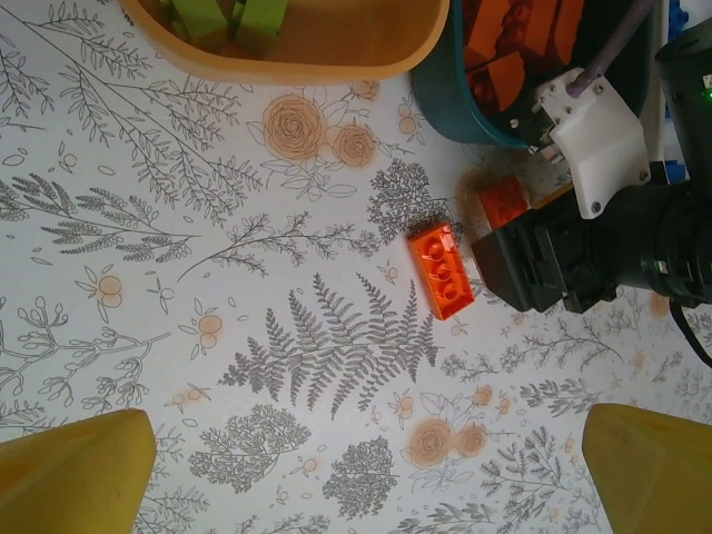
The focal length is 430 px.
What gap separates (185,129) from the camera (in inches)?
9.48

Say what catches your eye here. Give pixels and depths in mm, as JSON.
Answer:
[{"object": "smaller brick", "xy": [503, 204], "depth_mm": 326}]

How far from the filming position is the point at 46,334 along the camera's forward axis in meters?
0.225

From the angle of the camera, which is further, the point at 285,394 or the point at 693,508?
the point at 285,394

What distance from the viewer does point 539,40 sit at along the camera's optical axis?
294 millimetres

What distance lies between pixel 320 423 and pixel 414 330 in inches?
3.65

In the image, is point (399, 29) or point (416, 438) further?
point (416, 438)

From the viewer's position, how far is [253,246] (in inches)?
10.39

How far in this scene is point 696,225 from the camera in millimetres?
193

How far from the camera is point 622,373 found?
428mm

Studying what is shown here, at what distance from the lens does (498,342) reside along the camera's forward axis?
1.165ft

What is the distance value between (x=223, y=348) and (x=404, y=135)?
18.4 centimetres

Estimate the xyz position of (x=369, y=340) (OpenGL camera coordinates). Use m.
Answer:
(0.007, -0.051, -0.305)

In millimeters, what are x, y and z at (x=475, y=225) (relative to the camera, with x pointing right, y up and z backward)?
(89, 32, -332)

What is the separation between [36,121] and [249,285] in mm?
136

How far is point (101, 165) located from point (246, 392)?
0.154 m

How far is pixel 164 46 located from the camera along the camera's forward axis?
0.579ft

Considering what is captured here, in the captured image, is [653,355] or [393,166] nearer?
[393,166]
